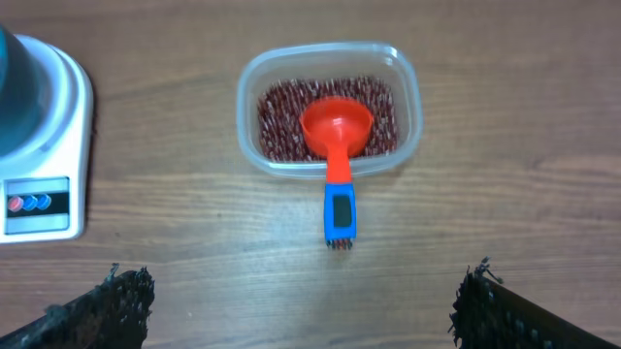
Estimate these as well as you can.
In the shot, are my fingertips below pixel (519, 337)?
no
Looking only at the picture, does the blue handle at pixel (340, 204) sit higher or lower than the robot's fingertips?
higher
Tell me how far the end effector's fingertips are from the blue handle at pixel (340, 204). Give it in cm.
about 14.0 centimetres
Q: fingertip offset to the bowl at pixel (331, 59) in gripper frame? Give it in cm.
2.0 centimetres to the right, 4.6 centimetres up and 24.0 centimetres forward
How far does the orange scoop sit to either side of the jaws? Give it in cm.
2.8 centimetres to the right
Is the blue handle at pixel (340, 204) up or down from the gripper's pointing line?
down
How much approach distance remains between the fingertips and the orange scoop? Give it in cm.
about 24.1 centimetres
